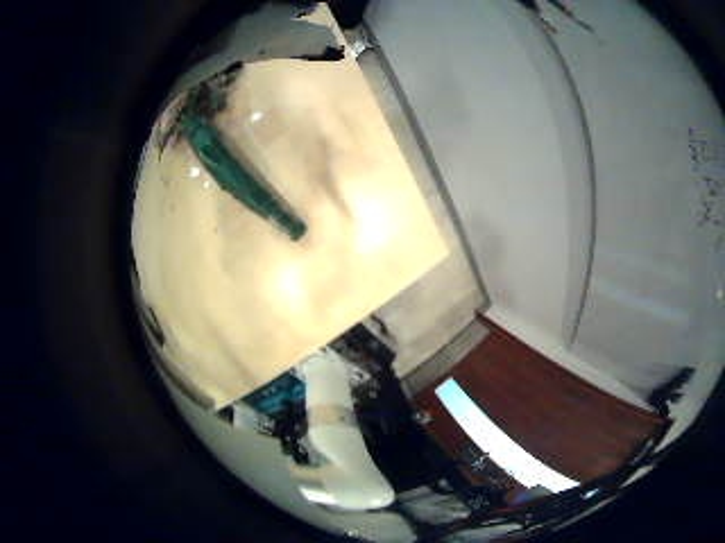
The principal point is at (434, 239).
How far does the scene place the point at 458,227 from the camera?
1.177 meters

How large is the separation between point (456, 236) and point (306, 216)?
3.526 feet

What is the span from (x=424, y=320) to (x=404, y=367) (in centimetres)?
50.0

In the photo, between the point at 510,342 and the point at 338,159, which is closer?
the point at 338,159

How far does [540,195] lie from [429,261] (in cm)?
51.7

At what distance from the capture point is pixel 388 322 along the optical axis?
1061 mm

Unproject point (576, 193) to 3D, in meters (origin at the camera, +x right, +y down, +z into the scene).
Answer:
(0.456, -0.148, 0.435)

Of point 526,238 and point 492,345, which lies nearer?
point 526,238

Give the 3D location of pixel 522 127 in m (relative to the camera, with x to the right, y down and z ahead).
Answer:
(0.291, -0.372, 0.463)

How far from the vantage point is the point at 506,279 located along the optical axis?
42.41 inches

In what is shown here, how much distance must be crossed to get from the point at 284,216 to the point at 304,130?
0.124 m

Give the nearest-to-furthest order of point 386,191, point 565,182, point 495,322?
1. point 386,191
2. point 565,182
3. point 495,322

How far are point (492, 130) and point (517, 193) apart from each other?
272 mm

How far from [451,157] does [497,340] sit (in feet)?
4.530

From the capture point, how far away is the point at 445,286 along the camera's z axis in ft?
4.093

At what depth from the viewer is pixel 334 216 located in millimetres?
220

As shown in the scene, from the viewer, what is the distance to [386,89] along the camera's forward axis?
787 millimetres

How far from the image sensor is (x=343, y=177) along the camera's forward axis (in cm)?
21.6

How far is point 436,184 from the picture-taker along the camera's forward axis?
1.060 metres

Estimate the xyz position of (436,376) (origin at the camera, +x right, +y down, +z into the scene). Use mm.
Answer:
(8, 1133, 1154)

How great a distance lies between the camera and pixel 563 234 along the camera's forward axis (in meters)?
0.562

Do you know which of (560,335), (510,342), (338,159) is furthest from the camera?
(510,342)

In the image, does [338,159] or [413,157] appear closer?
[338,159]
